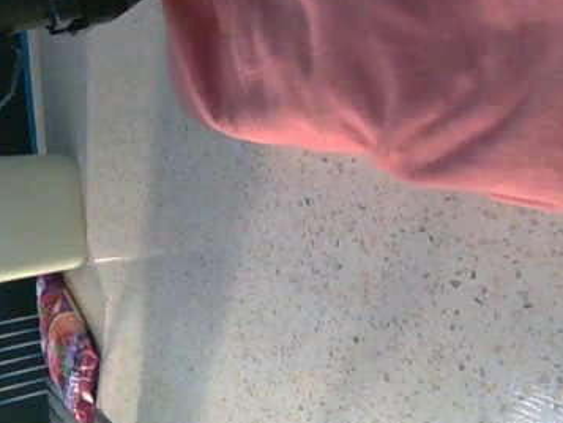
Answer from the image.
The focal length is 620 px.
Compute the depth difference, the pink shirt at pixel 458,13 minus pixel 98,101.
About -34.0 centimeters
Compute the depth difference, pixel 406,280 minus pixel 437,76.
About 5.4 centimeters
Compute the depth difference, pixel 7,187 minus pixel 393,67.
About 34.4 centimeters
